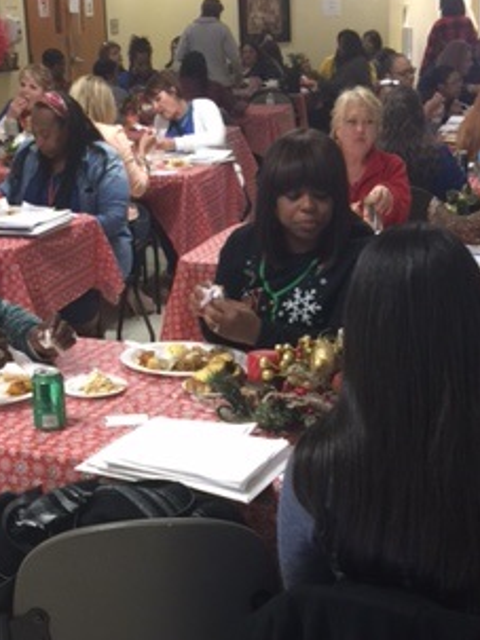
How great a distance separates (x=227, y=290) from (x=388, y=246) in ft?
5.07

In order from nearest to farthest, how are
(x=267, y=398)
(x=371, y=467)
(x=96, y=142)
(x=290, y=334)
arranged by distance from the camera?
(x=371, y=467)
(x=267, y=398)
(x=290, y=334)
(x=96, y=142)

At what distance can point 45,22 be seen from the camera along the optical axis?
9.93 m

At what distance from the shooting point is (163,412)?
2.26 meters

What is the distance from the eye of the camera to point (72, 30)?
413 inches

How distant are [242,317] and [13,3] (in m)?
7.46

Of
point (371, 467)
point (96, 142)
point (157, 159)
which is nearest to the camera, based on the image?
point (371, 467)

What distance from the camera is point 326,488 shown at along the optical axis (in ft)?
4.86

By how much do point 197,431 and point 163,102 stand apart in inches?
189

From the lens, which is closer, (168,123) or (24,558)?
(24,558)

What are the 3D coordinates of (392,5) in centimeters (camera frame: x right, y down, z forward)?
(157, -323, 1167)

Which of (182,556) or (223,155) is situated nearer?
(182,556)

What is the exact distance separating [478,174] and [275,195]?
2080 mm

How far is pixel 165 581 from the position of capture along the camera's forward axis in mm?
1609

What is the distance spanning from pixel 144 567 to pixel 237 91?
7535mm

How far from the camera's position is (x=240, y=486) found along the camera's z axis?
1887 millimetres

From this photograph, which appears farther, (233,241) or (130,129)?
(130,129)

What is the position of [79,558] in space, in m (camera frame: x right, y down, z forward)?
(-0.23, 0.34, 1.58)

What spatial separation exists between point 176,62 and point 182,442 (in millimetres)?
8516

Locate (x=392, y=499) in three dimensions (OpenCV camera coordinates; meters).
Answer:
(0.20, 0.23, 1.43)

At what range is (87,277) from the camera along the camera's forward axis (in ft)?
14.4

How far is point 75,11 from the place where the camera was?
10.5 metres

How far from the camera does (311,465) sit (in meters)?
1.50
